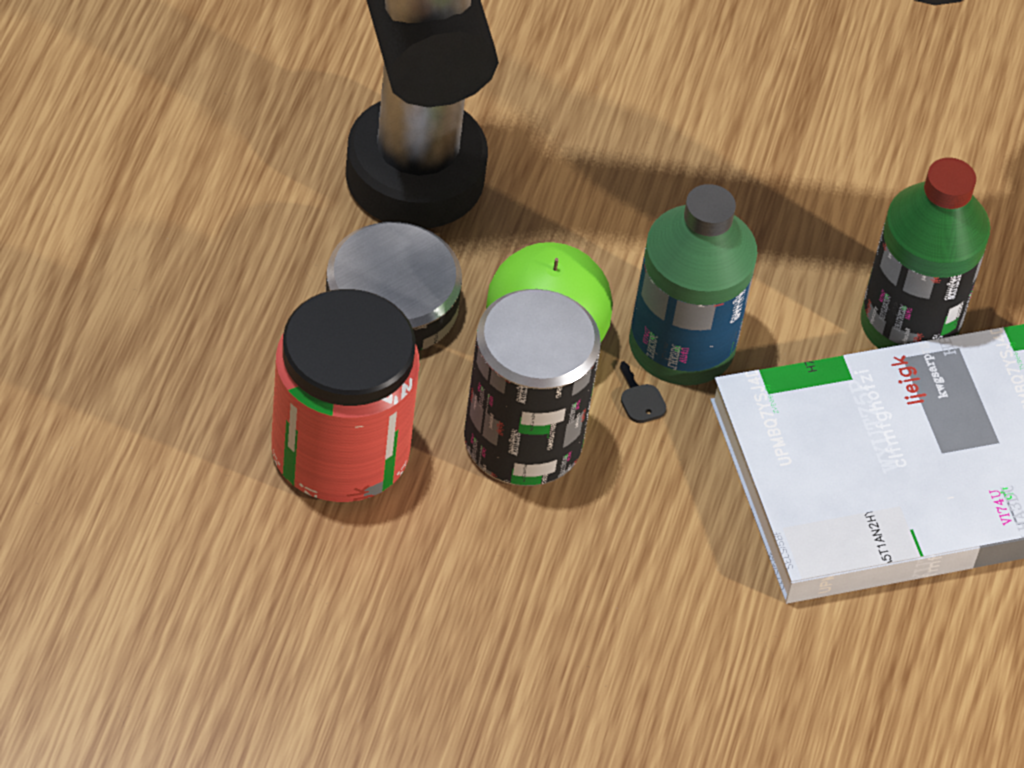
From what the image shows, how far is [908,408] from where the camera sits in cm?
223.5

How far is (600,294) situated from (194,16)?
378mm

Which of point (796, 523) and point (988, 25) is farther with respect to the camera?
point (988, 25)

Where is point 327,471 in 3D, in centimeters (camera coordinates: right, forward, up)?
(-11.1, 215.3, -5.2)

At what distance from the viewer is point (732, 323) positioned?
2.223 meters

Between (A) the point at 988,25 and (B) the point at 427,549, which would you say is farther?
(A) the point at 988,25

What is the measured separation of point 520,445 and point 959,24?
1.675 feet

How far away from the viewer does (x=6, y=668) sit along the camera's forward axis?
2095mm

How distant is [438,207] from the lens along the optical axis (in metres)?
2.296

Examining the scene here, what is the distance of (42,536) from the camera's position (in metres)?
2.151

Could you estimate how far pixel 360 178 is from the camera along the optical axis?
2298mm

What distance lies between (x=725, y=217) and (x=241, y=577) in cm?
36.2

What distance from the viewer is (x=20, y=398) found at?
2.210m

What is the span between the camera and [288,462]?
2.169 metres

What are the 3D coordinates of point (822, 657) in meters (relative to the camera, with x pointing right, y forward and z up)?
(0.186, 2.148, -0.164)

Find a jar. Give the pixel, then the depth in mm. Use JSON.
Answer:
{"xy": [344, 395], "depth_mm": 2095}

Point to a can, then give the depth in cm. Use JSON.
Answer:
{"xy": [402, 274], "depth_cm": 224.8}

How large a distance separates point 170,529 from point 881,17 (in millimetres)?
644

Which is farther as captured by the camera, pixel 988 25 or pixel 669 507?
pixel 988 25
